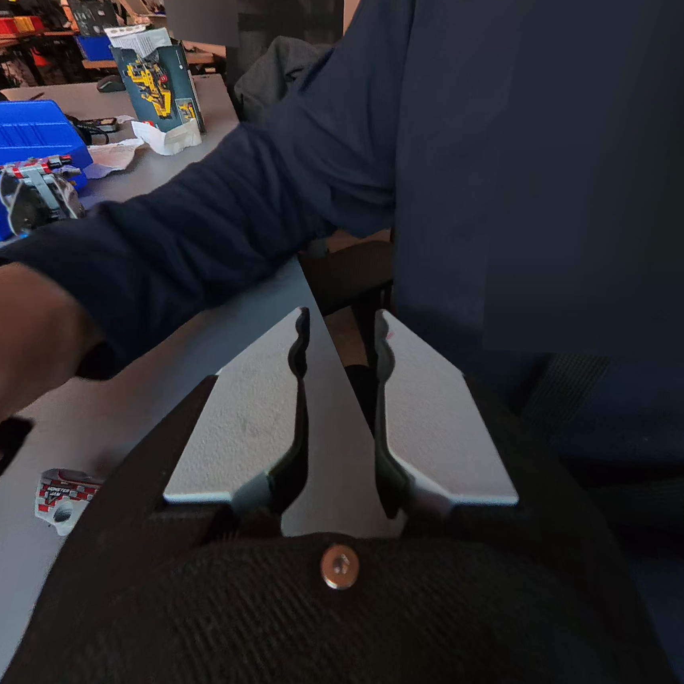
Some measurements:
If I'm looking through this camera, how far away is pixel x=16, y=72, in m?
3.501
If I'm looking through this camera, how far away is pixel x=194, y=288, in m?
0.228
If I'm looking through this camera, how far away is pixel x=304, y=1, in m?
1.028
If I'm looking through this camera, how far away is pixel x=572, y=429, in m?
0.154
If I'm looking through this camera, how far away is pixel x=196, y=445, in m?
0.073
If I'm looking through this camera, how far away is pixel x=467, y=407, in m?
0.083
